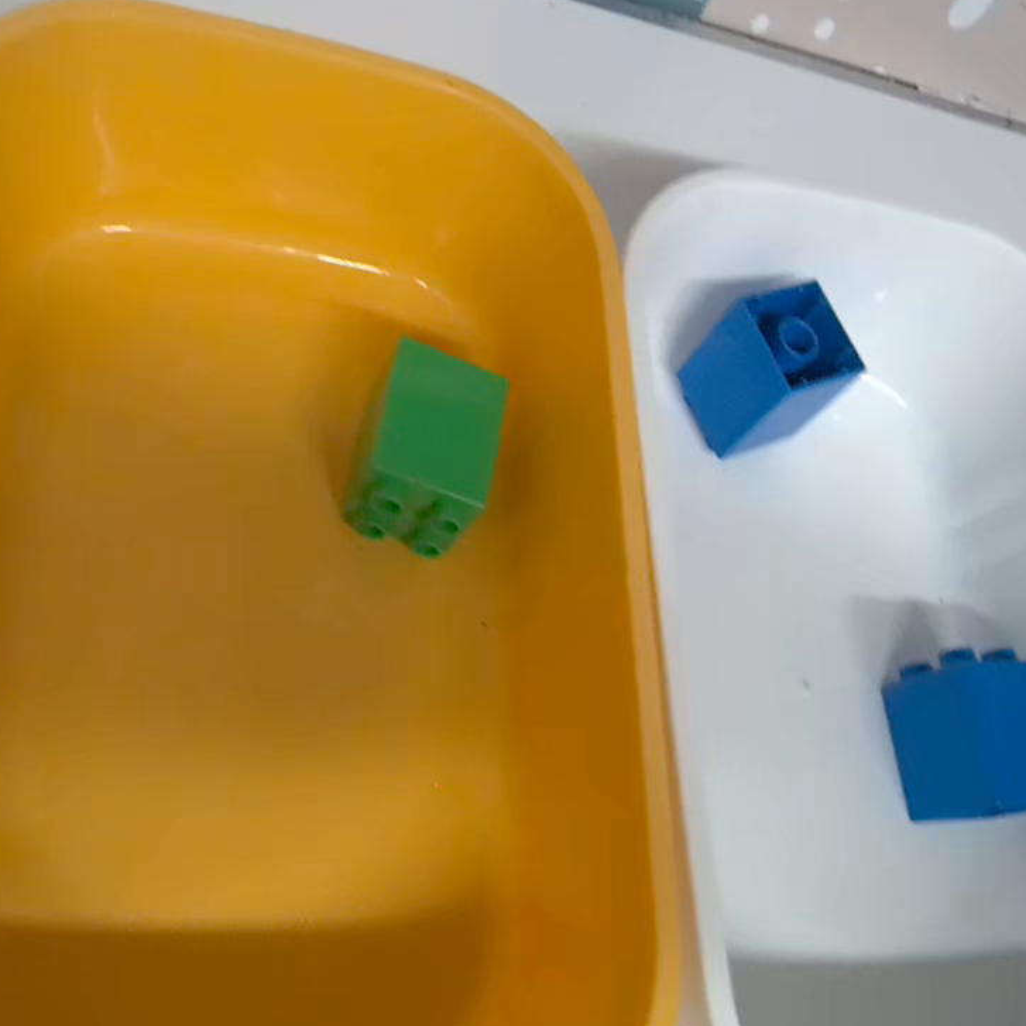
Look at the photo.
To fill a windowsill from end to end, which would you need a smaller number of, the green lego near (419, 484) or the yellow tub near (203, 831)?
=> the yellow tub
Looking through the camera, which side of the green lego near (419, 484) does the blue brick near (768, 366) not sit on, left or right?
=> left
If a gripper carried one of them right in front of its camera, which would leave less of the scene visible, the green lego near (419, 484) or the yellow tub near (203, 831)?
=> the yellow tub
If the green lego near (419, 484) and the blue brick near (768, 366) swapped places, which one would move rightward in the picture, the blue brick near (768, 366) or the green lego near (419, 484)?
=> the green lego
Facing the same way as the lens, would the yellow tub near (203, 831) be off to your left or right?
=> left
